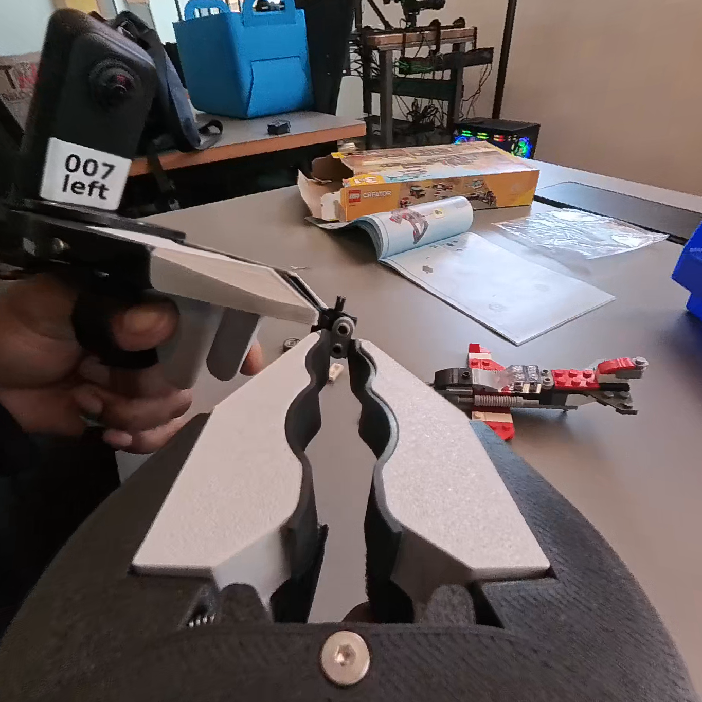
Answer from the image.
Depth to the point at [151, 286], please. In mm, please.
156 millimetres
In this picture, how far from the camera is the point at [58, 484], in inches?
10.8 inches
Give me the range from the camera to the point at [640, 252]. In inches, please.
17.9 inches
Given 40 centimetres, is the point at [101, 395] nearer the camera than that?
Yes
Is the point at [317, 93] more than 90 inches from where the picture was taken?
No
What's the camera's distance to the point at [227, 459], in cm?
8.1 centimetres
